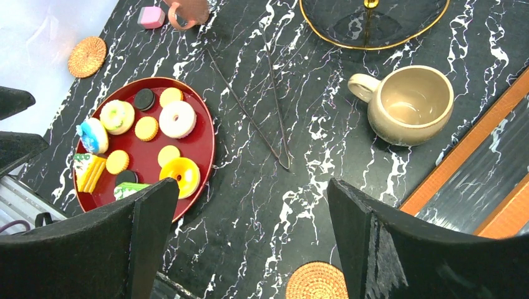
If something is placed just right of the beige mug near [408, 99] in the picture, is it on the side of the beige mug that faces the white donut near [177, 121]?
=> no
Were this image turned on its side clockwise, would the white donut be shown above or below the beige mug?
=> above
